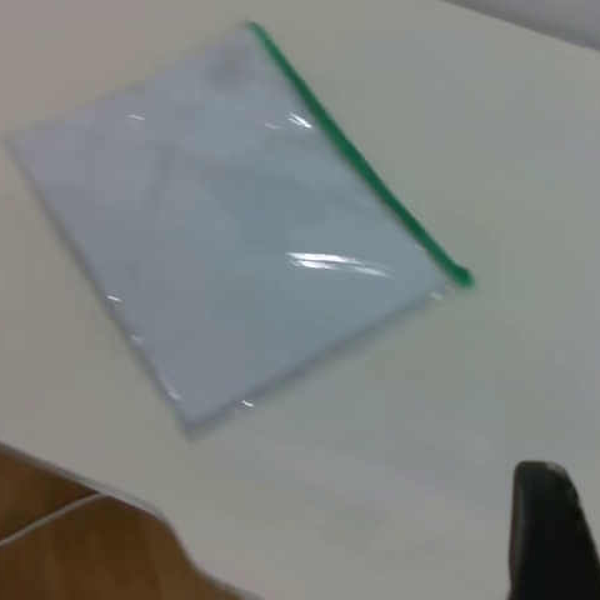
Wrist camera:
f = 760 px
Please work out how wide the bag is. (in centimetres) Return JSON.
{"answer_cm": 21.9}

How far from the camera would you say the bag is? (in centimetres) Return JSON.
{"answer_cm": 54.9}

